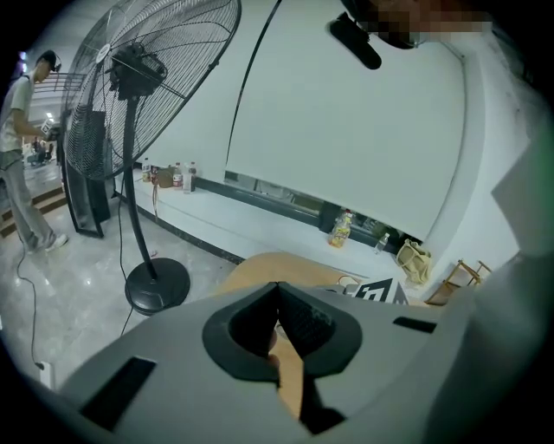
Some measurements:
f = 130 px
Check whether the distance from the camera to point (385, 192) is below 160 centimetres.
yes

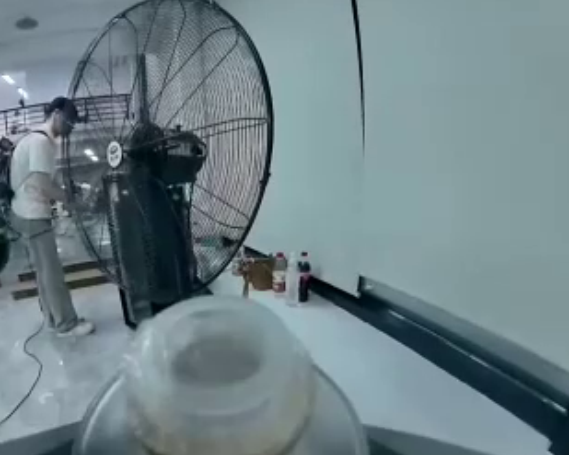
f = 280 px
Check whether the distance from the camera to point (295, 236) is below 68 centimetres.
no

